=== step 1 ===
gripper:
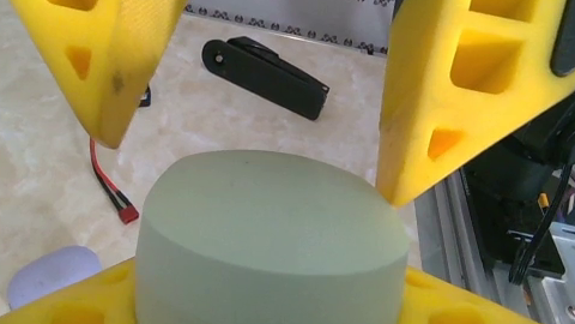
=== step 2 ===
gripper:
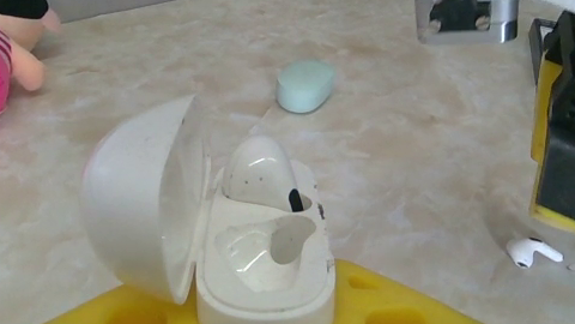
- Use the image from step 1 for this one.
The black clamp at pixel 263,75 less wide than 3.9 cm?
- no
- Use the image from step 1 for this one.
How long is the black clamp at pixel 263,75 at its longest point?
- My estimate is 15.5 cm.
